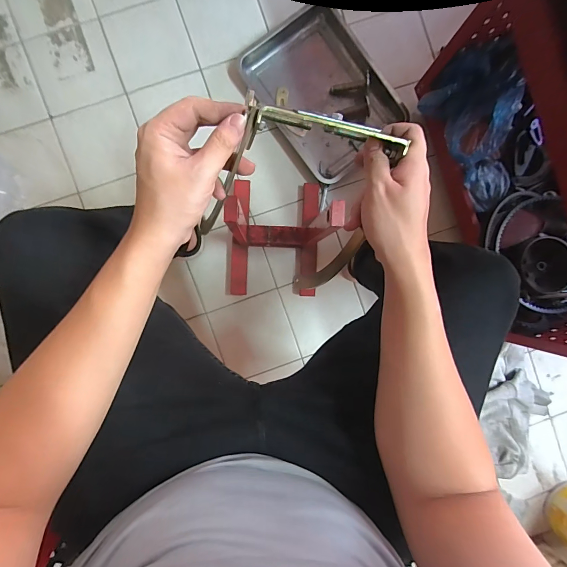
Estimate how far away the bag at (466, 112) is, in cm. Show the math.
Opposite edges: (480, 43), (480, 213)
True size ≈ 37.0 cm
Apparent size = 213 − 43 = 170 px
Focal length ≈ 330 px
Distance from the camera = focal length × true size ÷ apparent size = 330 × 37.0 ÷ 170 = 71.8 cm
